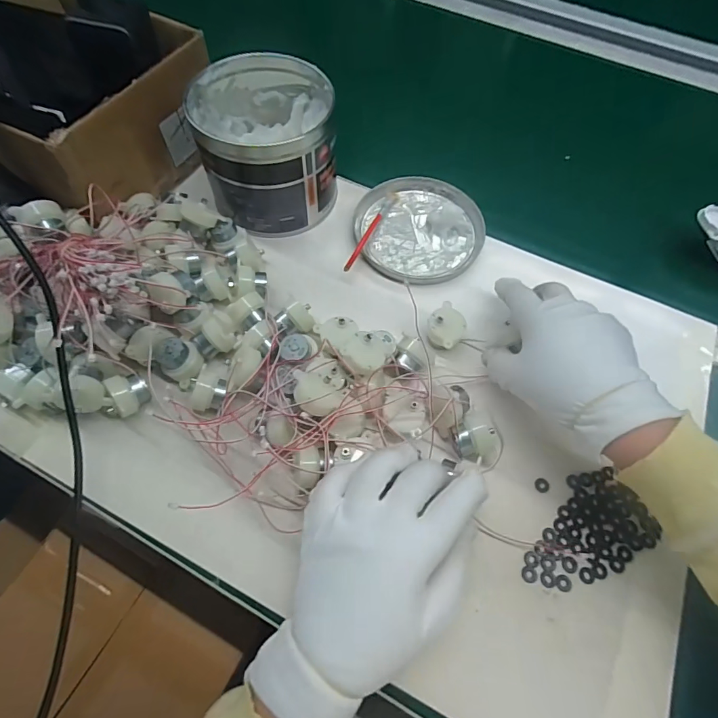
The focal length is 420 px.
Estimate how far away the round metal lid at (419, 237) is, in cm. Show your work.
Opposite edges: (352, 228), (485, 228)
Physical size: about 13.7 cm
Size in the image = 485 - 352 = 133 px
Distance from the camera = focal length * physical size / size in the image = 420 * 13.7 / 133 = 43.3 cm
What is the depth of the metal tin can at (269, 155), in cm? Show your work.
Opposite edges: (259, 52), (259, 237)
Physical size: about 18.1 cm
Size in the image = 237 - 52 = 185 px
Distance from the camera = focal length * physical size / size in the image = 420 * 18.1 / 185 = 41.1 cm
